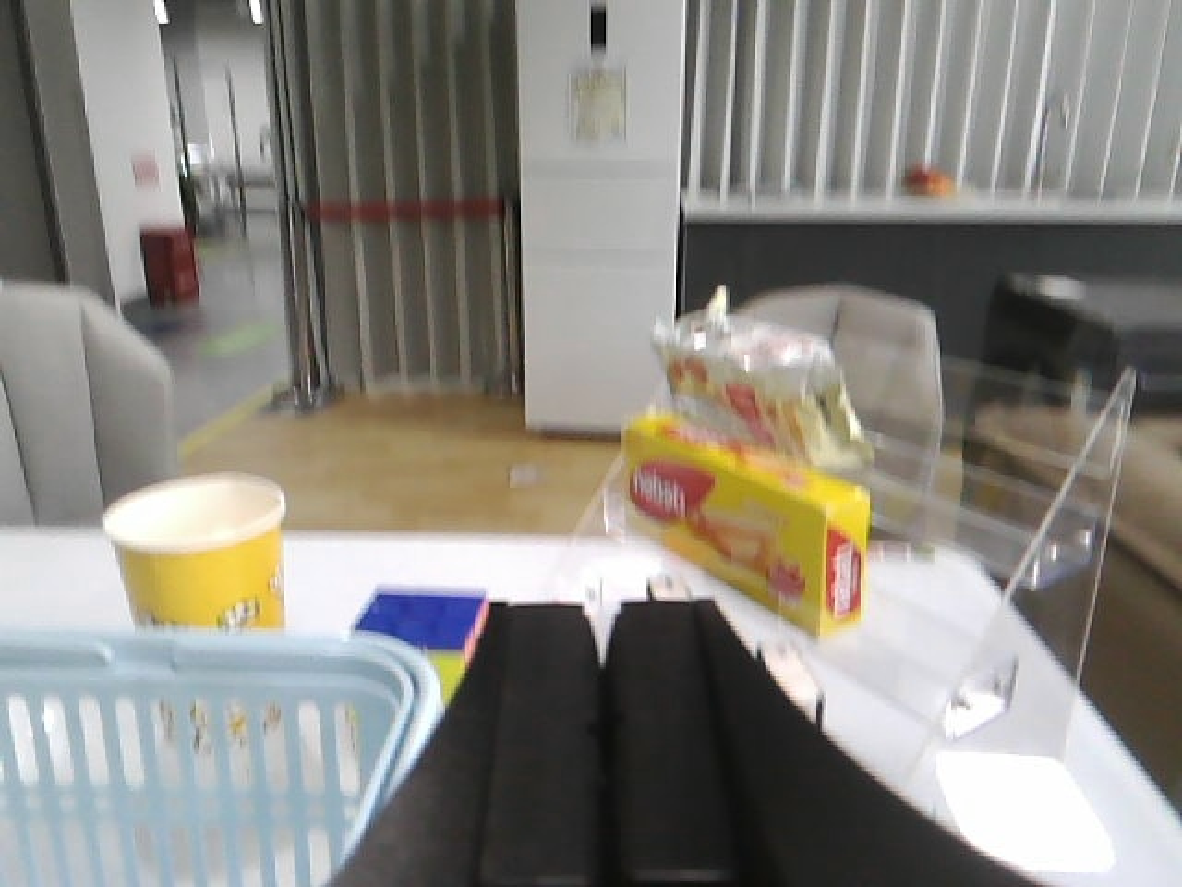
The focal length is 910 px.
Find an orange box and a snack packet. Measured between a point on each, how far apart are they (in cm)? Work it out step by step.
Orange box: at (769, 525), depth ~ 54.4 cm
Snack packet: at (752, 379), depth ~ 57.1 cm
Offset in the image plane ~ 8.9 cm
Depth offset = 57.1 - 54.4 = 2.7 cm
Straight-line distance = sqrt(offset in the image plane**2 + depth offset**2) = sqrt(8.9**2 + 2.7**2) = 9.3 cm
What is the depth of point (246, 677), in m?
0.463
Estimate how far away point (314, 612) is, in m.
0.858
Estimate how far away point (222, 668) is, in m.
0.465
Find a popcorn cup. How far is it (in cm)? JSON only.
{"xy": [198, 546], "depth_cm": 59.8}
